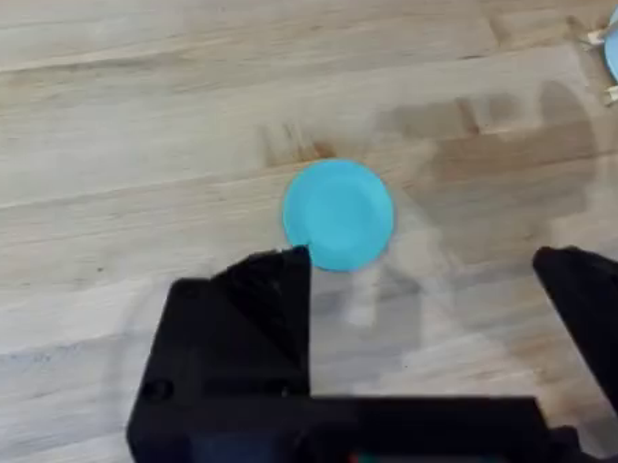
Operator: width check, the turquoise plate vs 6 cm: is it wider
Write 1 for yes and 0 for no.
Robot: 1
Operator: Estimate the distance from the camera to the turquoise plate. (Unit: cm)
Robot: Around 51.2 cm.
